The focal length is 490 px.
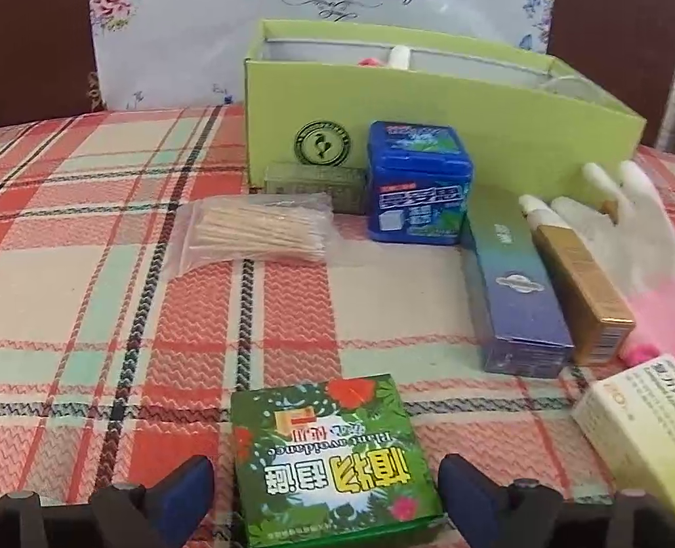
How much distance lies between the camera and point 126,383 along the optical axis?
182 mm

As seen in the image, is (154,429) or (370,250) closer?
(154,429)

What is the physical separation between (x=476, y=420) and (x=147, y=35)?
17.90 inches

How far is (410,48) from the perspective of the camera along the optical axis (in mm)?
397

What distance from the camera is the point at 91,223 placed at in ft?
0.900

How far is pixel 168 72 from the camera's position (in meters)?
0.452

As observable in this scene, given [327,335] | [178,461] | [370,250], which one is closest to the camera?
[178,461]

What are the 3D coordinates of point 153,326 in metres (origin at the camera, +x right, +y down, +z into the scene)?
(-0.084, 0.022, 0.209)

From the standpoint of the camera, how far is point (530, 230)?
0.264m

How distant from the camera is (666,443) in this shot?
152 millimetres

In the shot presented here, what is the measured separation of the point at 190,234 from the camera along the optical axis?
25.8cm

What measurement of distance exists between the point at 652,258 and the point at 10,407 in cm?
34.4

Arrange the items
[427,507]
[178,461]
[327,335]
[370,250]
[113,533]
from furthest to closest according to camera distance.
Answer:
[370,250], [327,335], [178,461], [427,507], [113,533]

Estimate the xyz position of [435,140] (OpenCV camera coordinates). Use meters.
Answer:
(0.055, -0.076, 0.263)

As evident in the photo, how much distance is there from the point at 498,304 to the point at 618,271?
0.384 ft

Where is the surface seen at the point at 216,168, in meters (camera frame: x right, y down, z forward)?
(-0.085, -0.077, 0.336)

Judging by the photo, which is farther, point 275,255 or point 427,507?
point 275,255

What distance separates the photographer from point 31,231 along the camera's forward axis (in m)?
0.264

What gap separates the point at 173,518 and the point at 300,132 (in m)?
0.239

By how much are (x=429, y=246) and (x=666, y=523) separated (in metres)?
0.219

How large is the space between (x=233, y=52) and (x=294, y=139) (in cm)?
22.8

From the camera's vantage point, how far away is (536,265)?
234 mm
